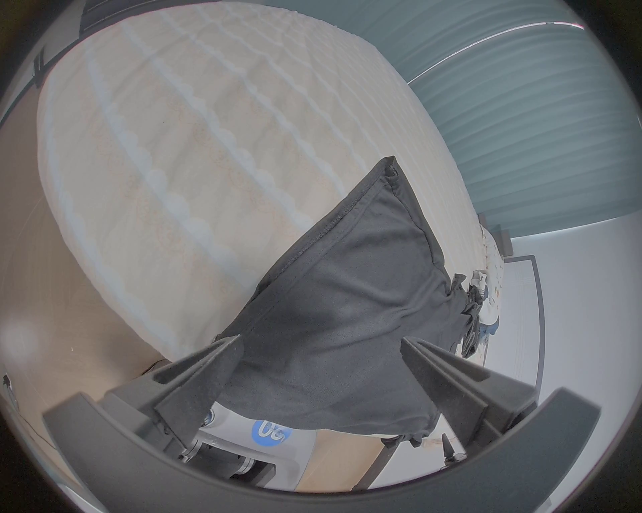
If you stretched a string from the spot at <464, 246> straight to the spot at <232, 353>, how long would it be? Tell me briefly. It's about 0.809 metres.
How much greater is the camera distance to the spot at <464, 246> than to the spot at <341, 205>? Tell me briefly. Approximately 0.377 metres.
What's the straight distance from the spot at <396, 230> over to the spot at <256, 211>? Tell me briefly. It's about 0.207 metres.
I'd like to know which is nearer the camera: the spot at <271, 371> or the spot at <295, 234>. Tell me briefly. The nearer one is the spot at <271, 371>.
